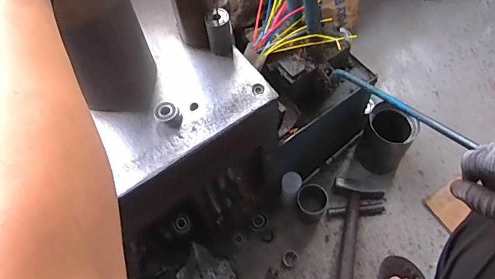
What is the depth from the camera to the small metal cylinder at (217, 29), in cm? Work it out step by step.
Edge pixels: (215, 8), (225, 56)
Actual size parallel to the image plane ≈ 8.1 cm
Size in the image = √((225 - 215)² + (56 - 8)²) = 49 px
Focal length ≈ 400 px
Distance from the camera = focal length × actual size / size in the image = 400 × 8.1 / 49 = 66.1 cm
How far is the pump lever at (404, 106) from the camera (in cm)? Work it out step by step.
Edge pixels: (334, 70), (477, 148)
Actual size parallel to the image plane ≈ 25.4 cm
Size in the image = √((477 - 334)² + (148 - 70)²) = 163 px
Distance from the camera = focal length × actual size / size in the image = 400 × 25.4 / 163 = 62.3 cm
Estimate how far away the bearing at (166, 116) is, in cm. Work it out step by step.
Edge pixels: (154, 108), (182, 121)
Actual size parallel to the image plane ≈ 4.6 cm
Size in the image = √((182 - 154)² + (121 - 108)²) = 31 px
Distance from the camera = focal length × actual size / size in the image = 400 × 4.6 / 31 = 59.4 cm
